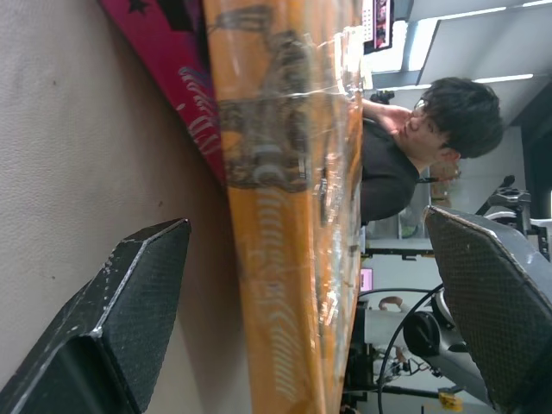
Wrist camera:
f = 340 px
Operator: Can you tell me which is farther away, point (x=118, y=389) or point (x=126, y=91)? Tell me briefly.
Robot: It would be point (x=126, y=91).
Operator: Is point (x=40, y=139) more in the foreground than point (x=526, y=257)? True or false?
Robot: false
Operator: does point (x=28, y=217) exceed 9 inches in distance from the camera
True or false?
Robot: false
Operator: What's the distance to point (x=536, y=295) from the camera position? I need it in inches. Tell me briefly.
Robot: It's 2.4 inches away.
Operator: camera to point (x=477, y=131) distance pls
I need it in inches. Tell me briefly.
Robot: The depth is 35.5 inches.
